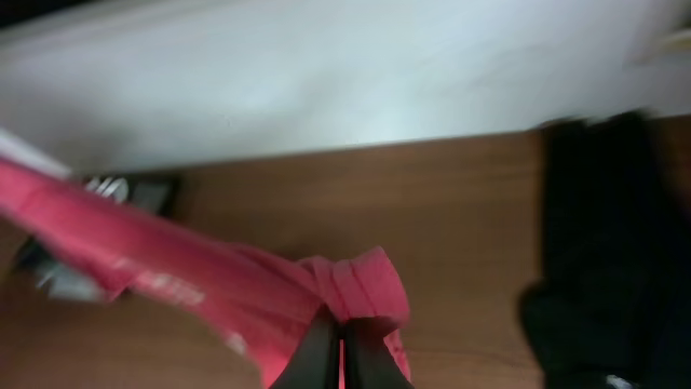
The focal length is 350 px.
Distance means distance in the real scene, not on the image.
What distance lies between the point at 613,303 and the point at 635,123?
311mm

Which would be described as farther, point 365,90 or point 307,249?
point 307,249

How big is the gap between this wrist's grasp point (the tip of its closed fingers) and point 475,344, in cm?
49.6

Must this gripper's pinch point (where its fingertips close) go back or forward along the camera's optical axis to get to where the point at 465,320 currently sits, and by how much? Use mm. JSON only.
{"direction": "forward", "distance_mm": 436}

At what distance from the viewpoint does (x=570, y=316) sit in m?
0.48

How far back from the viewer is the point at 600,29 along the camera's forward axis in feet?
1.59

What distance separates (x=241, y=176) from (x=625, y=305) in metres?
0.74

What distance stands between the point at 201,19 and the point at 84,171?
755mm

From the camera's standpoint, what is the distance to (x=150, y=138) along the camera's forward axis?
843 millimetres

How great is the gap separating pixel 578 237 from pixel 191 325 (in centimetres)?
68.6

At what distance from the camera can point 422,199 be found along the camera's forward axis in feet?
2.16

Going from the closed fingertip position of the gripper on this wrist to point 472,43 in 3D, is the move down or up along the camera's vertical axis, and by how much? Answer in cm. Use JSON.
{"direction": "up", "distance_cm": 26.0}

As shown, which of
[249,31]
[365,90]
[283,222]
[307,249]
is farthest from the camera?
[283,222]

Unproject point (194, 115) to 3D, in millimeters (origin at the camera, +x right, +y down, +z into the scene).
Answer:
(-315, -168, 747)

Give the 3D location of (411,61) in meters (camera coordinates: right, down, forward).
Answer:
(0.113, -0.214, 0.566)

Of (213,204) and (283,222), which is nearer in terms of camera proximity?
(283,222)

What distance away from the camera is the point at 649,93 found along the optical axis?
0.57 meters

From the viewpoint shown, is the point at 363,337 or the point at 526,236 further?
the point at 526,236

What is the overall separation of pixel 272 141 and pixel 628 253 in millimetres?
677

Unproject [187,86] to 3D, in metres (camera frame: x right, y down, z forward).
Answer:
(-0.300, -0.206, 0.675)

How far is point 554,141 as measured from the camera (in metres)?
0.62

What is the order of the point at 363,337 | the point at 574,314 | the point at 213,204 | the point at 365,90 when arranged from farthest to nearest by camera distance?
1. the point at 213,204
2. the point at 365,90
3. the point at 574,314
4. the point at 363,337

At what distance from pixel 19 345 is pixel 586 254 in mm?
1121

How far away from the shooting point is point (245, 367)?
591 millimetres

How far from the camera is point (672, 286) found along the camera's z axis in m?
0.47

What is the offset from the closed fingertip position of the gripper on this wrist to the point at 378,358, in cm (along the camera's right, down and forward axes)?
(0.7, -0.5, -3.1)

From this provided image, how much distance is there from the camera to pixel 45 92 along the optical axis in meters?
0.74
